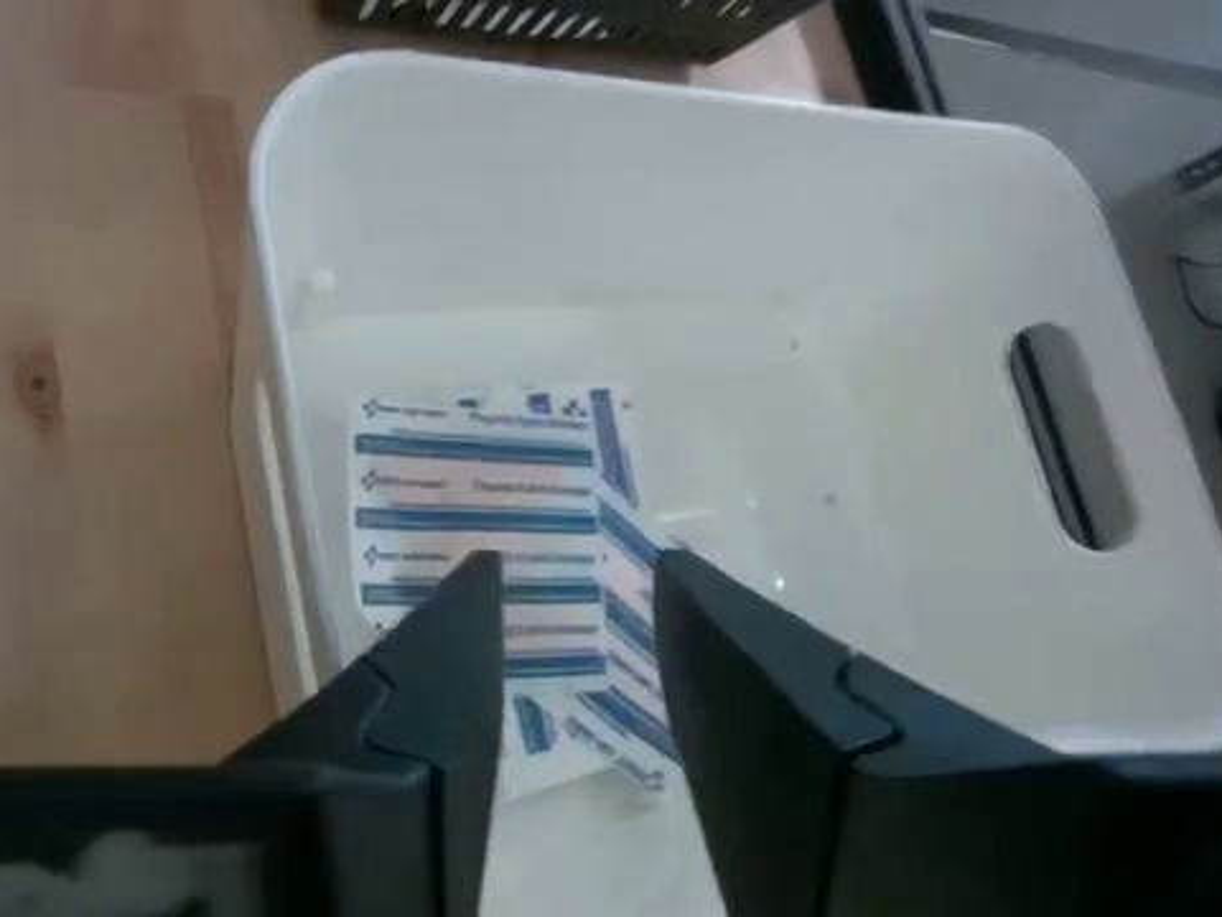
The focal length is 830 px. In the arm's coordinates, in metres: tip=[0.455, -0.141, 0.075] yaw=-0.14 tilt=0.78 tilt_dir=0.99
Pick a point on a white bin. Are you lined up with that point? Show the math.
White bin: pixel (1134, 689)
Spot straight below the gripper: (421, 650)
Offset right in the picture ≈ 0.146 m
Offset up in the picture ≈ -0.008 m
Picture right, in the arm's axes = (cos(yaw), sin(yaw)) = (cos(-0.14), sin(-0.14)) = (0.990, -0.140)
Picture up, in the arm's axes = (-sin(yaw), cos(yaw)) = (0.140, 0.990)
Move = offset right * picture right + offset up * picture up = 0.146 * (0.990, -0.140) + (-0.008) * (0.140, 0.990) = (0.143, -0.028) m
Goal = tip + move = (0.455, -0.141) + (0.143, -0.028) = (0.598, -0.169) m
Distance to move = sqrt(0.143^2 + (-0.028)^2) = 0.146 m
Lined up (within 0.02 m)? 0.146 >= 0.02, so no
